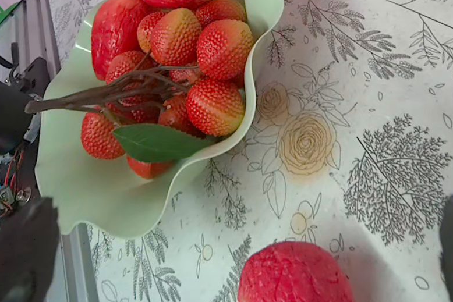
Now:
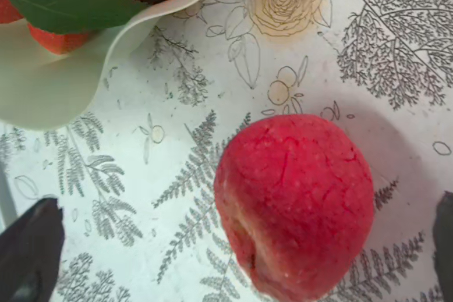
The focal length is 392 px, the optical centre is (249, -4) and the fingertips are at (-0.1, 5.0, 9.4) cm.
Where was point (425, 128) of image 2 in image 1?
[409, 264]
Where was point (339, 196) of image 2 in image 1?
out of view
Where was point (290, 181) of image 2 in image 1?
[281, 292]
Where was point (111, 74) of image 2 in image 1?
[177, 197]
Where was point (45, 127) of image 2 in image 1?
[127, 236]
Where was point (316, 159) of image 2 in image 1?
[301, 277]
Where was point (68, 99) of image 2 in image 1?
[146, 215]
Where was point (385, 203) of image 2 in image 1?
out of view
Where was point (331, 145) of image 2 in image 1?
[317, 268]
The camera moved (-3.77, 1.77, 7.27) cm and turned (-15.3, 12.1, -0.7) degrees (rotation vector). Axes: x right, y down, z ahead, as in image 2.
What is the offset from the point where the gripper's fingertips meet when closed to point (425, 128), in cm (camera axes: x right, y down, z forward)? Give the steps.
Same point in image 1: (409, 264)
Lens distortion: small
Corrected for the turn = (409, 264) rotated by (15.3, -12.1, 0.7) degrees = (303, 123)
Shift in x = 303 - 425 = -122 px
Pixels from centre = 303 - 249 = 54 px
Depth = (focal length * move right - pixels from centre * move ahead) / shift = (392 * (-3.77) - 54 * 7.27) / (-122) = (-1477.84 - 392.58) / (-122) = -1870.42 / (-122) = 15.3 cm
Right of the camera ~ 6.9 cm
Down from the camera ~ 4.8 cm
Offset = (right, down, depth) - fingertips = (6.9, 4.8, 15.3) - (-0.1, 5.0, 9.4) = (7.0, -0.2, 5.9) cm
Between the fingers? no
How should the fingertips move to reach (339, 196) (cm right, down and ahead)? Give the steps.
Same point in image 1: out of view, so can't triangulate
Depth by eye ~ 11.7 cm
Right of the camera ~ 2.7 cm
Down from the camera ~ 5.6 cm
Offset = (right, down, depth) - fingertips = (2.7, 5.6, 11.7) - (-0.1, 5.0, 9.4) = (2.8, 0.6, 2.3) cm
Between the fingers? no
